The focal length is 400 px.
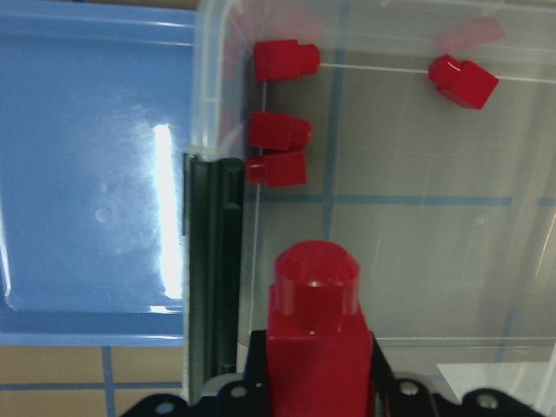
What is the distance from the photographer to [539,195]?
1.419 feet

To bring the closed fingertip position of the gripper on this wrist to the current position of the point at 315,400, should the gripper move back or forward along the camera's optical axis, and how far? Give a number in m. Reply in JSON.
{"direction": "back", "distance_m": 0.044}

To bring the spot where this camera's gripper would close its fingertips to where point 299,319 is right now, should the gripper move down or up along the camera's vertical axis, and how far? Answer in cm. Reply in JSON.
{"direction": "up", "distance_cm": 2.4}

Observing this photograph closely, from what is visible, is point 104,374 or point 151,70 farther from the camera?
point 104,374

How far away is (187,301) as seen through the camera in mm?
245

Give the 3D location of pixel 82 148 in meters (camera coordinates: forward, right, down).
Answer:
(0.380, -0.186, -0.059)

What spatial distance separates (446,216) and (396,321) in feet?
0.440

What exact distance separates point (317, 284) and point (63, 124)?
344 mm

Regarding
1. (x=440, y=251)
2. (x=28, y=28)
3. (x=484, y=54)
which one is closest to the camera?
(x=28, y=28)

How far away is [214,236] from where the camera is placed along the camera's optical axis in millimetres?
231

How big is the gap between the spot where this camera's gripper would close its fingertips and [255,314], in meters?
0.298

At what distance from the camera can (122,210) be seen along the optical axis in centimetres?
40.1

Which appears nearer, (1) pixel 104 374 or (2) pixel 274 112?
(2) pixel 274 112

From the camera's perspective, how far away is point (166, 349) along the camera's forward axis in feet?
1.495

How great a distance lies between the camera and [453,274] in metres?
0.454

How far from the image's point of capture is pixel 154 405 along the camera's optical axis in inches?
4.11

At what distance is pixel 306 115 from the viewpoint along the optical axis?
0.387 meters

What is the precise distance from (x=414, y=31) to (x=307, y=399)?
354 mm

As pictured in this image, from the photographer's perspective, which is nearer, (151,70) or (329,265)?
(329,265)

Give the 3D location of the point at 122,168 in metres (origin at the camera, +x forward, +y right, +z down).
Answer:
(0.388, -0.152, -0.040)

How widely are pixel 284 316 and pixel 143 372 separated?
402 millimetres

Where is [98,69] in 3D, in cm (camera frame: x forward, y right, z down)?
(36.0, -16.2, -12.6)

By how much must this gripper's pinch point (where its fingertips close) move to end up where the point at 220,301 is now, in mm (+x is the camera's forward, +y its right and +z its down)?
(84, -49, -2)

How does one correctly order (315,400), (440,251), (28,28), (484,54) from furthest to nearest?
1. (440,251)
2. (484,54)
3. (28,28)
4. (315,400)

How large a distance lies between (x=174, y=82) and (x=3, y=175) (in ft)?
0.610

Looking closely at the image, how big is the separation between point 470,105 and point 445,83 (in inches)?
1.24

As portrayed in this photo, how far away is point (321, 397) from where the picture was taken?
0.121 metres
